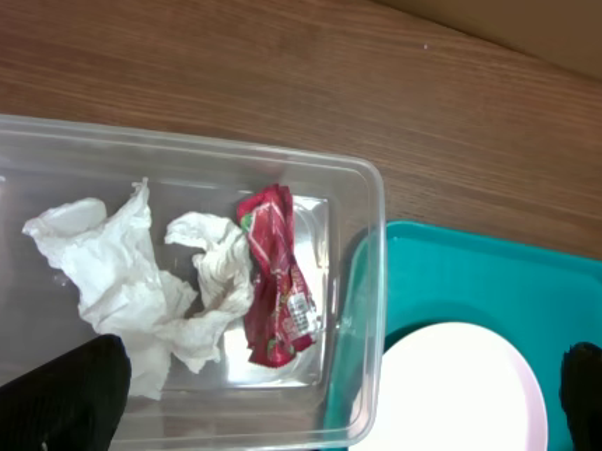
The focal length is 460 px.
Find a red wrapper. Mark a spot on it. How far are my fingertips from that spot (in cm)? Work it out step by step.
Where the fingertips would meet: at (344, 361), depth ~ 9.5 cm
Red wrapper: at (282, 317), depth ~ 34.4 cm
Ahead = object depth - fingertip depth = 34.4 - 9.5 = 24.9 cm
Right of the fingertips ~ -4.9 cm
Down from the fingertips ~ 5.5 cm
Straight-line distance = sqrt(ahead**2 + right**2 + down**2) = sqrt(24.9**2 + (-4.9)**2 + 5.5**2) = 26.0 cm
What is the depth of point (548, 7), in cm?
41.7
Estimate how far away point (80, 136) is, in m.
0.274
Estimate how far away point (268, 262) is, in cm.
35.3
